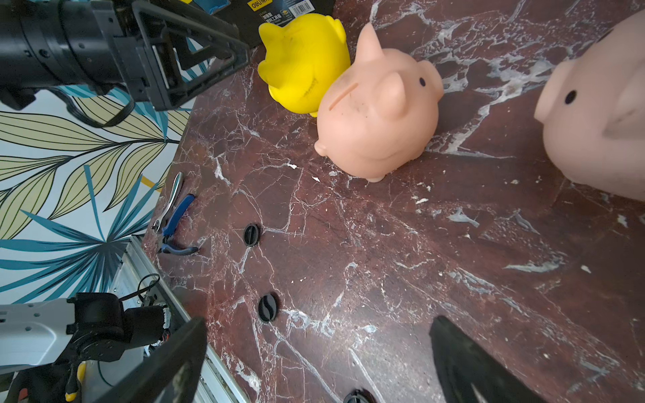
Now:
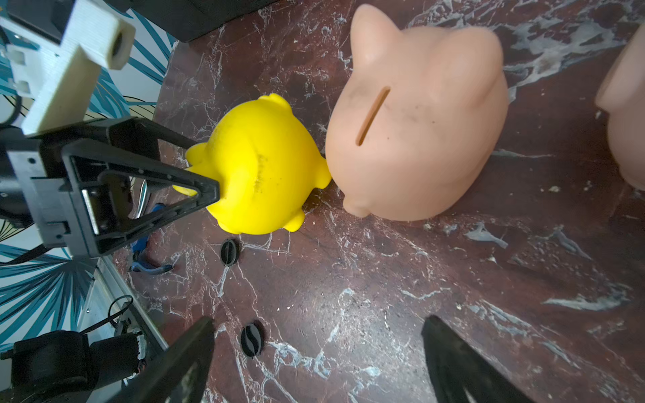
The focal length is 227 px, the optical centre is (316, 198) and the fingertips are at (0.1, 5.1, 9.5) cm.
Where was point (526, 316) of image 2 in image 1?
[491, 279]
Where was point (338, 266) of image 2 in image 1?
[345, 244]
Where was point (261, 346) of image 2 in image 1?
[276, 313]
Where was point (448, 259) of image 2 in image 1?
[433, 236]
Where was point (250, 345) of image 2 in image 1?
[266, 312]
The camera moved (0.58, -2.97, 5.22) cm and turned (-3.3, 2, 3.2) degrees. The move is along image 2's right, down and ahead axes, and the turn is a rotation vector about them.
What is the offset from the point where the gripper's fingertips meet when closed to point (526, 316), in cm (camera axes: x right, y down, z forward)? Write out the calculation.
In image 1: (491, 279)
Lens distortion: small
Corrected for the turn = (491, 279) rotated by (3.3, -2, -3.2) degrees = (480, 254)
Shift in y = 254 - 316 = -62 px
Pixels from centre = 254 - 198 = 56 px
Depth = (focal length * move down - pixels from centre * move ahead) / shift = (227 * (-2.97) - 56 * 5.22) / (-62) = (-674.19 - 292.32) / (-62) = -966.51 / (-62) = 15.6 cm
Right of the camera: about 14.5 cm
Down from the camera: about 7.6 cm
From the fingertips = (right, down, depth) - fingertips = (14.5, 7.6, 15.6) - (0.1, 5.1, 9.5) = (14.4, 2.5, 6.1) cm
Would the fingertips close on that exact spot? no
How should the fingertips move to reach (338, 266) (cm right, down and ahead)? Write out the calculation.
In image 1: (345, 244)
Lens distortion: small
Corrected for the turn = (345, 244) rotated by (3.3, -2, -3.2) degrees = (339, 229)
Shift in y = 229 - 266 = -37 px
Pixels from centre = 229 - 198 = 31 px
Depth = (focal length * move down - pixels from centre * move ahead) / shift = (227 * (-2.97) - 31 * 5.22) / (-37) = (-674.19 - 161.82) / (-37) = -836.01 / (-37) = 22.6 cm
Right of the camera: about 2.2 cm
Down from the camera: about 6.3 cm
From the fingertips = (right, down, depth) - fingertips = (2.2, 6.3, 22.6) - (0.1, 5.1, 9.5) = (2.1, 1.2, 13.1) cm
Would the fingertips close on that exact spot? no
